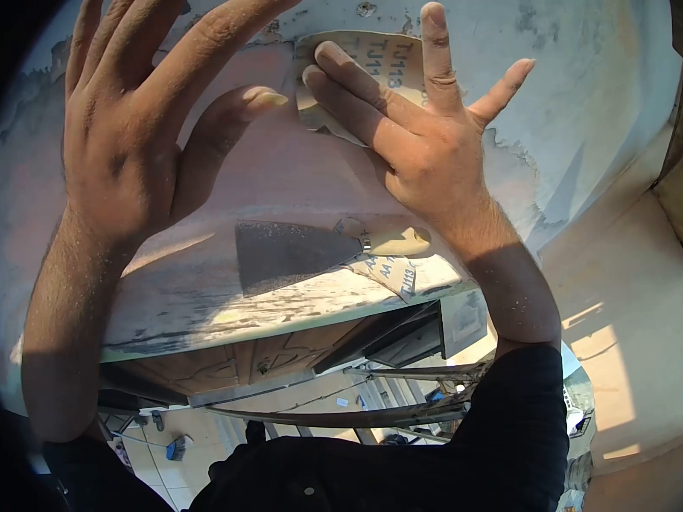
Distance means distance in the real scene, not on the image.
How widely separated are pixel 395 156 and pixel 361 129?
2.9 cm

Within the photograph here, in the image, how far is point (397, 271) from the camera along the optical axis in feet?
0.908

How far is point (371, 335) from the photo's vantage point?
1.545 m

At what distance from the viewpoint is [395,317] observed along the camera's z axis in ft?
4.495

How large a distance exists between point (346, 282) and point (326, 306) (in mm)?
32

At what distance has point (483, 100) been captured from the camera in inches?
5.40

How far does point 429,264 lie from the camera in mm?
313

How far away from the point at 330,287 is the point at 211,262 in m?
0.110

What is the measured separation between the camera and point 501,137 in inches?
9.54

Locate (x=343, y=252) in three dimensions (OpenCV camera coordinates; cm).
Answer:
(0.2, -0.3, 25.8)

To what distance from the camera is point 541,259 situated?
1.124 metres

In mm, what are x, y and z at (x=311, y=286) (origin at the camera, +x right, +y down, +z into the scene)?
(-27, 27, 232)

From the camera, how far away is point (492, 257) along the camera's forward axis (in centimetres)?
20.5

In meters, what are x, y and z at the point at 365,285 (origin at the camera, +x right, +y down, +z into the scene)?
(0.024, 0.029, 0.255)

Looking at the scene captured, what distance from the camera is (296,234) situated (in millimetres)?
246

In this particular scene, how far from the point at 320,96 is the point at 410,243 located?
18.1 cm
